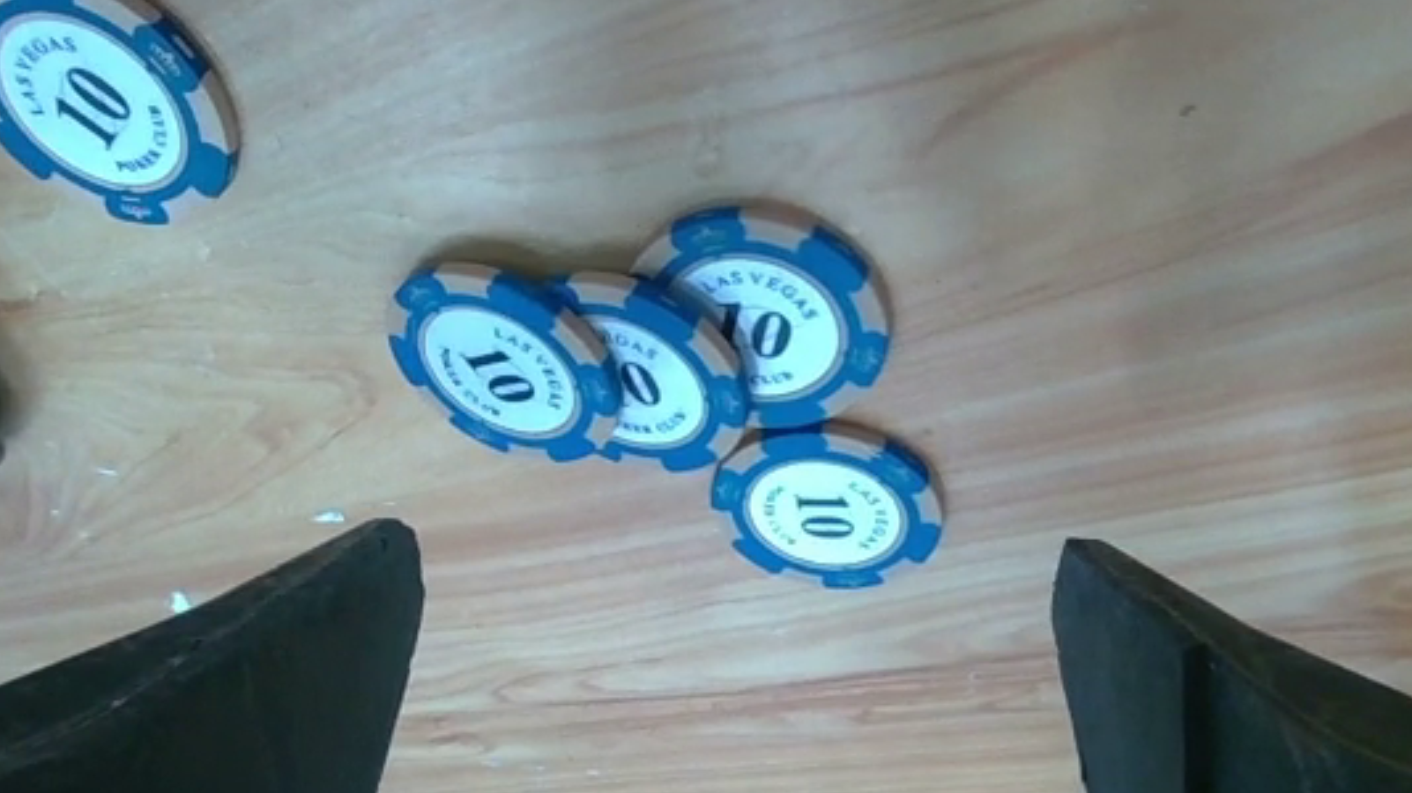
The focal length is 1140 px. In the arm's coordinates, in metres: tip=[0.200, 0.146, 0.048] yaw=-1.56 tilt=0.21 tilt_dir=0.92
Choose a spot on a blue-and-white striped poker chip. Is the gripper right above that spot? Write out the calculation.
Blue-and-white striped poker chip: pixel (91, 80)
Going straight down, the gripper lands at: (776, 376)
Gap right in the image: about -0.096 m
Gap up in the image: about 0.044 m
Image right, in the arm's axes = (cos(yaw), sin(yaw)) = (cos(-1.56), sin(-1.56)) = (0.011, -1.000)
Image up, in the arm's axes = (-sin(yaw), cos(yaw)) = (1.000, 0.011)
Move = gap right * image right + gap up * image up = -0.096 * (0.011, -1.000) + 0.044 * (1.000, 0.011) = (0.043, 0.096) m
Target = tip + move = (0.200, 0.146) + (0.043, 0.096) = (0.243, 0.242) m
Distance to move = sqrt(0.043^2 + 0.096^2) = 0.105 m
Lined up (within 0.02 m)? 0.105 >= 0.02, so no
